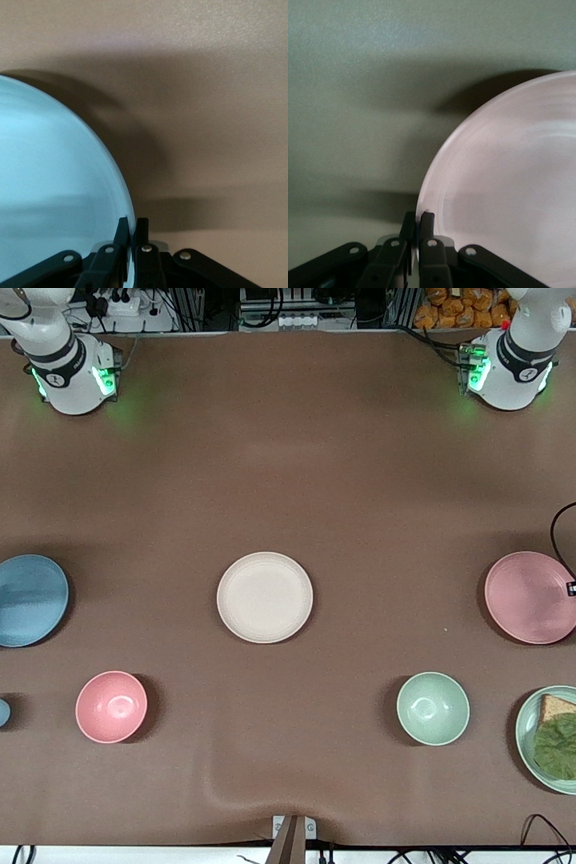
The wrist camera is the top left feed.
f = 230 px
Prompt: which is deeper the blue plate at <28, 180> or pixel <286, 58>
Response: blue plate at <28, 180>

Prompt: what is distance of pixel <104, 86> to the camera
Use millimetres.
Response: 145

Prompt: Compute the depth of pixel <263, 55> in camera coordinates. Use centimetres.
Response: 12.8

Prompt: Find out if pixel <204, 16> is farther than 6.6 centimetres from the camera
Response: yes

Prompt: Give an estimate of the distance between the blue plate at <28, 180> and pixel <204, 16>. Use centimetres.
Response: 15.9

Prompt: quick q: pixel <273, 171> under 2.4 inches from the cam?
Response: no

